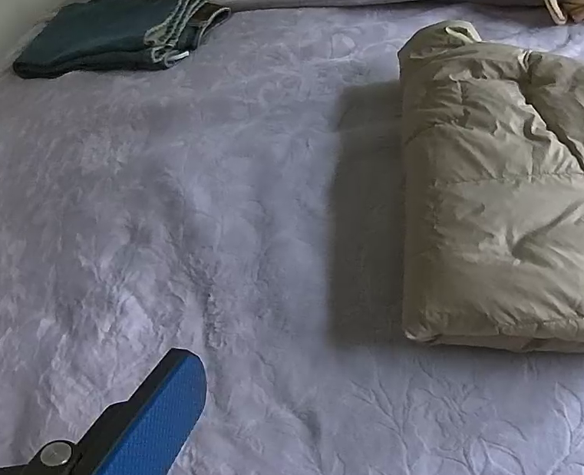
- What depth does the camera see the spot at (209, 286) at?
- Its depth is about 0.494 metres.
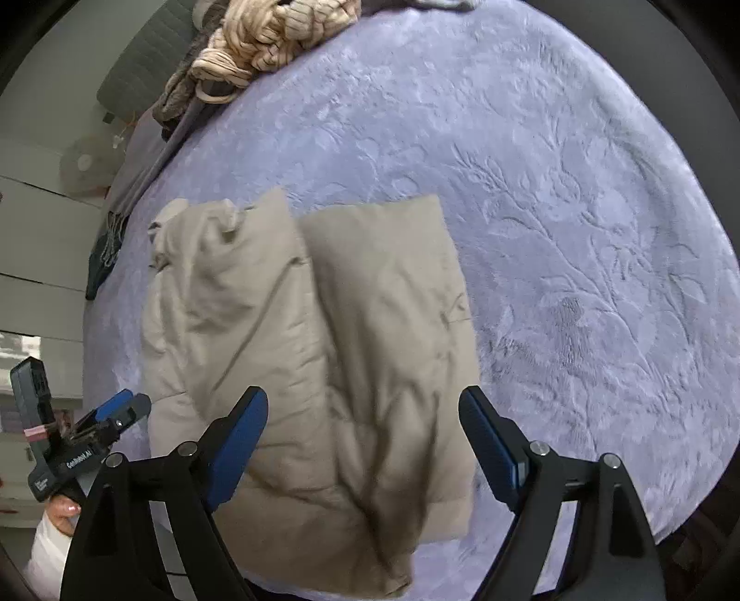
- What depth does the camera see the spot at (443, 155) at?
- Its depth is about 0.197 metres.
